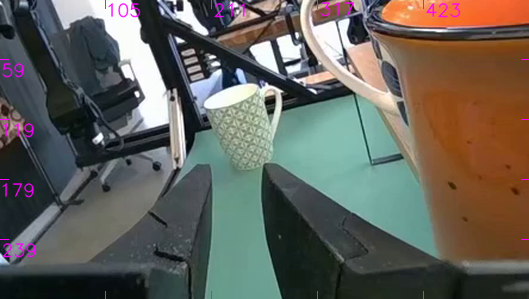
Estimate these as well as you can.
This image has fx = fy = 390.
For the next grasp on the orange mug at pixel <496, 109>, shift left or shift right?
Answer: To center on the orange mug at pixel <496, 109>, the arm must translate right.
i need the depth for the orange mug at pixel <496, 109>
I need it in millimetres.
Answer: From the viewpoint of this photo, the orange mug at pixel <496, 109> is 70 mm away.
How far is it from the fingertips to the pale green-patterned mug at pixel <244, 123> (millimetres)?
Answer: Distance from the fingertips to the pale green-patterned mug at pixel <244, 123>: 417 mm.
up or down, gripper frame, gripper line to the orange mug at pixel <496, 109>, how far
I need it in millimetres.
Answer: In the tool frame, the up-or-down offset from the tool line to the orange mug at pixel <496, 109> is 33 mm up.
